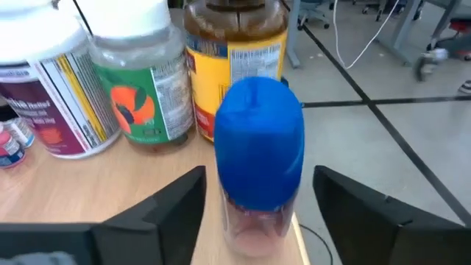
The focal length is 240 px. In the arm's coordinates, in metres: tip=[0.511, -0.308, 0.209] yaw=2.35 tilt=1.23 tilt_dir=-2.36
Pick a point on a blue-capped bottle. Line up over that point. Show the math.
Blue-capped bottle: pixel (257, 148)
Spot straight below the gripper: (259, 174)
Error right in the picture: about -0.003 m
Error up in the picture: about -0.010 m (measured parallel to the ground, though from here the point appears above the landing spot)
Picture right, in the arm's axes = (cos(yaw), sin(yaw)) = (cos(2.35), sin(2.35)) = (-0.703, 0.711)
Picture up, in the arm's axes = (-sin(yaw), cos(yaw)) = (-0.711, -0.703)
Move = error right * picture right + error up * picture up = -0.003 * (-0.703, 0.711) + (-0.010) * (-0.711, -0.703) = (0.009, 0.005) m
New position = tip + move = (0.511, -0.308) + (0.009, 0.005) = (0.520, -0.303) m
Length of the move = sqrt(0.009^2 + 0.005^2) = 0.010 m
Lined up already (within 0.02 m)? 0.010 < 0.02, so yes
